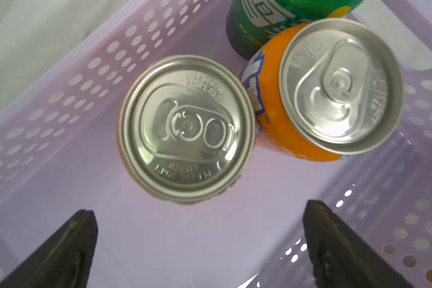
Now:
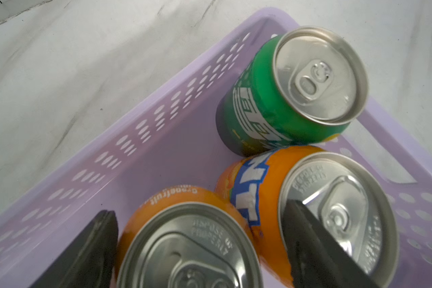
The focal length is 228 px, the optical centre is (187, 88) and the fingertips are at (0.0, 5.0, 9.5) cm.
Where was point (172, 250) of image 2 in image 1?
[165, 99]
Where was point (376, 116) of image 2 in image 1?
out of view
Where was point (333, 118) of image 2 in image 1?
out of view
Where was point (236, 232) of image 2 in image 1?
[230, 85]
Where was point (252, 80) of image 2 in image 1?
out of view
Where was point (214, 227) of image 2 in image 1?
[207, 78]
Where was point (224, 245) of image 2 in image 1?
[218, 92]
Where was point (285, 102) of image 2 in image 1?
out of view
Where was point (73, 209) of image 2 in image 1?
[83, 121]
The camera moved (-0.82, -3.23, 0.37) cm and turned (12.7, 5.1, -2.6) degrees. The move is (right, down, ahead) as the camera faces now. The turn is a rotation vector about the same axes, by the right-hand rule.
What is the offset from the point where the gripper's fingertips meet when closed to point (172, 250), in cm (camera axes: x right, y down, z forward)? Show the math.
Same point in image 1: (165, 99)
Lens distortion: small, but non-square pixels can throw off triangulation
Depth ≈ 8.2 cm
Right of the camera ≈ -0.6 cm
Down from the camera ≈ 5.5 cm
From the fingertips = (right, down, depth) - fingertips = (-0.6, 5.5, 8.2) - (0.0, 5.0, 9.5) = (-0.6, 0.5, -1.3) cm
Between the fingers? yes
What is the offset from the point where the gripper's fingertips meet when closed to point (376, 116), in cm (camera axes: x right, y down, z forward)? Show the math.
Same point in image 1: out of view, so can't triangulate
Depth ≈ 15.2 cm
Right of the camera = (x - centre x) × depth / focal length = (376 - 187) × 15.2 / 228 = 12.6 cm
Down from the camera = (y - centre y) × depth / focal length = (116 - 88) × 15.2 / 228 = 1.9 cm
From the fingertips = (right, down, depth) - fingertips = (12.6, 1.9, 15.2) - (0.0, 5.0, 9.5) = (12.6, -3.1, 5.7) cm
Between the fingers? no
